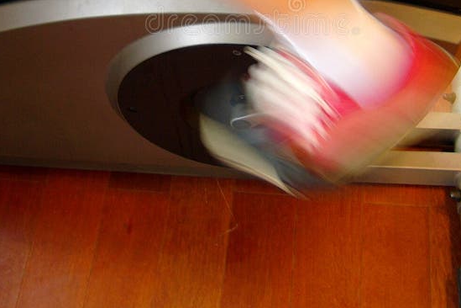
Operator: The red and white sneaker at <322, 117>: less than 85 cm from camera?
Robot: No.
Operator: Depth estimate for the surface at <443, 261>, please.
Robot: Looks like 135.0 cm.
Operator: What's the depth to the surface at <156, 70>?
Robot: It's roughly 114.8 cm from the lens.
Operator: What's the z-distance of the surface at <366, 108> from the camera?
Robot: Close to 103.6 cm.
